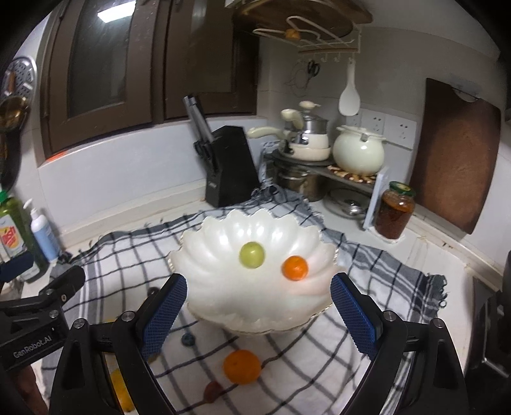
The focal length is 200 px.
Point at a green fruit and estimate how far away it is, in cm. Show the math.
Position in the image: (251, 252)
Edge pixels: (252, 241), (252, 268)
Span in pixels = 268 - 241 = 27 px
Actual span ≈ 4.9 cm
Depth = focal length × actual span / span in pixels = 200 × 4.9 / 27 = 36.3 cm
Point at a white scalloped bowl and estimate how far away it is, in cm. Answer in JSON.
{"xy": [240, 298], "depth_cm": 30.7}
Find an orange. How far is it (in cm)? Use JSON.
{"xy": [242, 365], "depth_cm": 18.4}
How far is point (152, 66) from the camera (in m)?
0.379
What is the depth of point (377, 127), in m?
0.501
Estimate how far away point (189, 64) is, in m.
0.452
